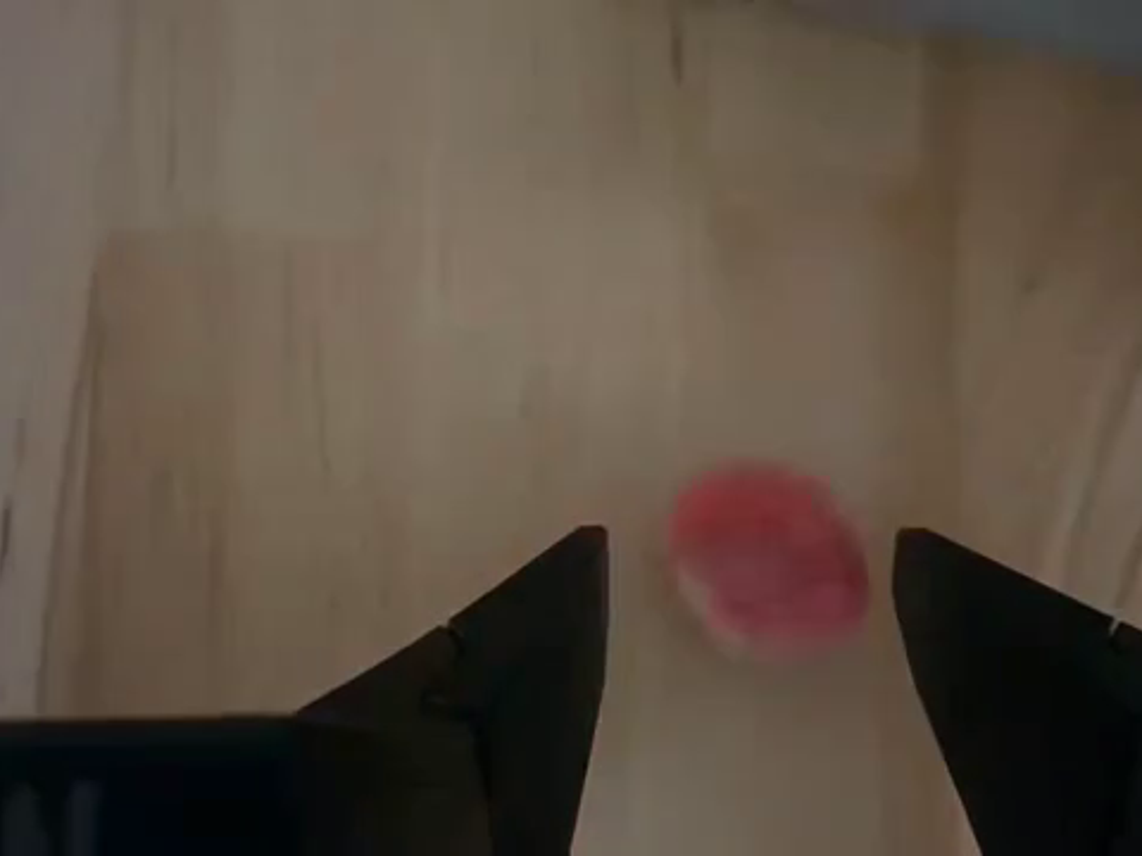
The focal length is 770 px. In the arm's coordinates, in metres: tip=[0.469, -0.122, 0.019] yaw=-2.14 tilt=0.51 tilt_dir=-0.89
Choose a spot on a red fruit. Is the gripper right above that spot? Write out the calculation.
Red fruit: at (764, 550)
Where the gripper would land: (721, 564)
Error right in the image ≈ 0.008 m
Error up in the image ≈ 0.003 m
Image right, in the arm's axes = (cos(yaw), sin(yaw)) = (cos(-2.14), sin(-2.14)) = (-0.539, -0.842)
Image up, in the arm's axes = (-sin(yaw), cos(yaw)) = (0.842, -0.539)
Move = error right · image right + error up · image up = 0.008 · (-0.539, -0.842) + 0.003 · (0.842, -0.539) = (-0.002, -0.008) m
Target = tip + move = (0.469, -0.122) + (-0.002, -0.008) = (0.467, -0.130) m
Length of the move = √((-0.002)² + (-0.008)²) = 0.008 m
Lined up (within 0.02 m)? 0.008 < 0.02, so yes
